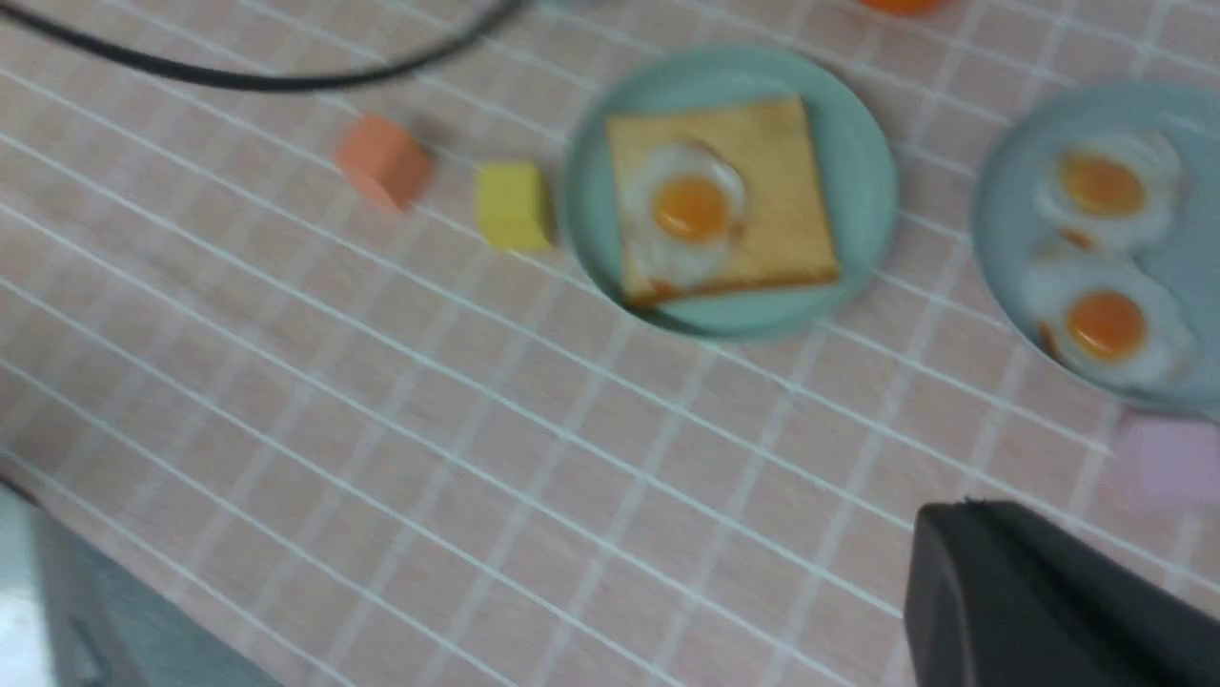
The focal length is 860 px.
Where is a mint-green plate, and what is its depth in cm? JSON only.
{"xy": [721, 74], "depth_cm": 52.5}
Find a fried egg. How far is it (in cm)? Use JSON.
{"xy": [1108, 194], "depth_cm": 46.3}
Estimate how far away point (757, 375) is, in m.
0.464
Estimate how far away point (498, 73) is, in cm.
55.5
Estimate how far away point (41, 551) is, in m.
0.469
